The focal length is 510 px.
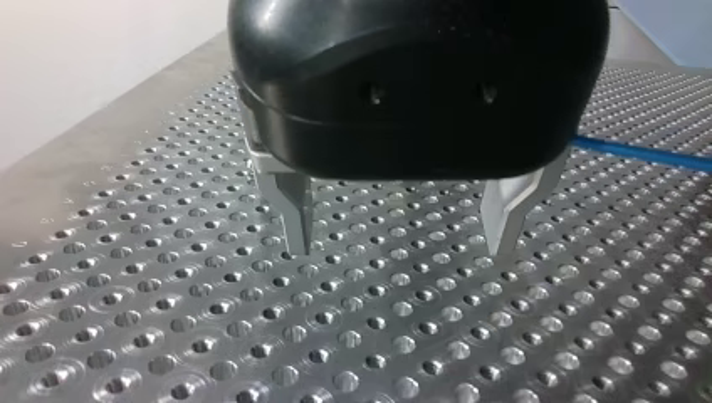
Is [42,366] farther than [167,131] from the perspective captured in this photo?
No

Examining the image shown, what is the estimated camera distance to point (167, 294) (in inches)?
7.84

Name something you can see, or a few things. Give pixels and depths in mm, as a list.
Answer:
- perforated table (126, 319): 187 mm

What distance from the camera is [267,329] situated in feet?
0.61

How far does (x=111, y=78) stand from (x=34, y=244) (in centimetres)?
105.7

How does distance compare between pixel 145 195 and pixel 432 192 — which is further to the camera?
pixel 432 192

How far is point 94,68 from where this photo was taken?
3.718 feet

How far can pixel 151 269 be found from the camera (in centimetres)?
21.2

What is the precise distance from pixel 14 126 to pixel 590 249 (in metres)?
1.41

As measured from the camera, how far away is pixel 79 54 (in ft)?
3.69

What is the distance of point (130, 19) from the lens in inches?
41.70

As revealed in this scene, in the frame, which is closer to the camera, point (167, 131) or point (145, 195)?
point (145, 195)

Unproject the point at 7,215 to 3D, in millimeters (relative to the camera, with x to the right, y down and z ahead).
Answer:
(-164, -1, 237)

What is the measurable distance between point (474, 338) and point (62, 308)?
0.500 feet

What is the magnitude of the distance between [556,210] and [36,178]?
28.5 cm

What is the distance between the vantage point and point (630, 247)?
0.866ft

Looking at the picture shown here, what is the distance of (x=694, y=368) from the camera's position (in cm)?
19.0

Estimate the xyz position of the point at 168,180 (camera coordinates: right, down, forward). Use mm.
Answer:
(-107, -20, 282)
